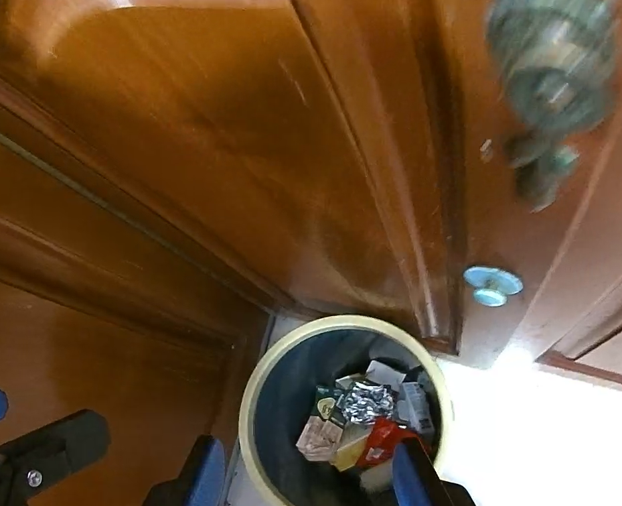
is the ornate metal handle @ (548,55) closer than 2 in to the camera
No
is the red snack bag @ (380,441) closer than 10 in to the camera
No
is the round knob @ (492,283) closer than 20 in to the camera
Yes
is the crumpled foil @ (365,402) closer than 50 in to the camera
Yes
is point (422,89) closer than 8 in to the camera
Yes
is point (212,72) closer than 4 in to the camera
No
